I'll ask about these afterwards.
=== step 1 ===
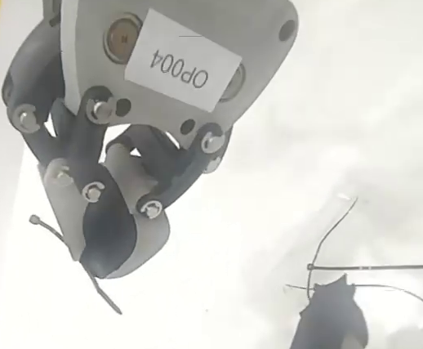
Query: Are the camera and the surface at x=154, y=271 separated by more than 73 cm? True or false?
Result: False
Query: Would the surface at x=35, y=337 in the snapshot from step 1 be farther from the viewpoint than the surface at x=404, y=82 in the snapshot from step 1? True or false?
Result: True
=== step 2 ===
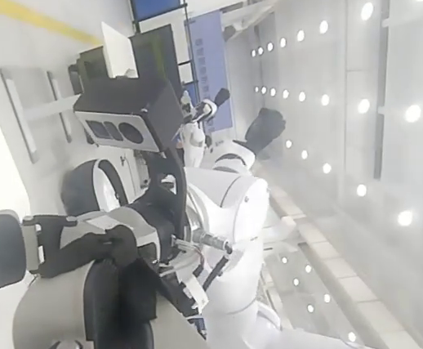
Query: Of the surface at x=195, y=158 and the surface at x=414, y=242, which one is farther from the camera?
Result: The surface at x=414, y=242
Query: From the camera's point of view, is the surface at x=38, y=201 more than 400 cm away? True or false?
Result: False
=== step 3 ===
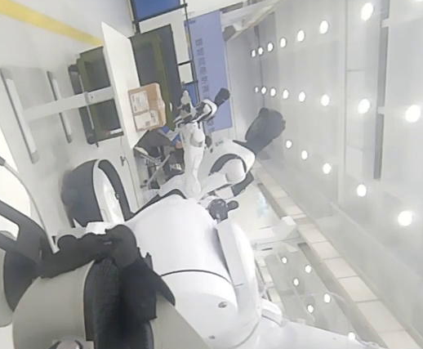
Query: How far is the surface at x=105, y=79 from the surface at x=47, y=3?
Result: 68.7 cm
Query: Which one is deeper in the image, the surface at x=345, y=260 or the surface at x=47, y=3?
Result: The surface at x=345, y=260
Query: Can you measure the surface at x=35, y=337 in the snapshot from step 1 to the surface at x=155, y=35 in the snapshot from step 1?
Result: 45.3 cm
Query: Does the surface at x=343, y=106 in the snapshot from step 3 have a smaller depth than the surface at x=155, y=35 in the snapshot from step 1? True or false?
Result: False
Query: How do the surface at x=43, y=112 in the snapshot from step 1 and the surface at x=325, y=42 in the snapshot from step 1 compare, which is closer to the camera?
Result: The surface at x=43, y=112 in the snapshot from step 1
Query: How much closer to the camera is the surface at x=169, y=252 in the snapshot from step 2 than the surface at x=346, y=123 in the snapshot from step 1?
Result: 5.7 cm
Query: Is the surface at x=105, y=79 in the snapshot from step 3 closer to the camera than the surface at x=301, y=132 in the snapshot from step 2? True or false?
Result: True
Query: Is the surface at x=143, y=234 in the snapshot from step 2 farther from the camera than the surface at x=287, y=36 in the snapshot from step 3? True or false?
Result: False
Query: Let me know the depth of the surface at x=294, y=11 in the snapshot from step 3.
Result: 737.0 cm
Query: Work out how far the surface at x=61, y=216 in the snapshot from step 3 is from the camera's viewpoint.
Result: 211.5 cm
